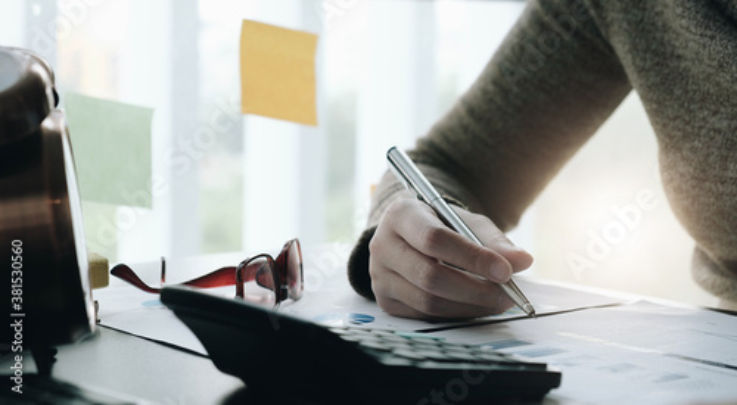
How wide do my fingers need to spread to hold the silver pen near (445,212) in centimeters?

0.9cm.

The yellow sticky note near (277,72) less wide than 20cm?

Yes.

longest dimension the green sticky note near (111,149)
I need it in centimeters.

8.7cm.

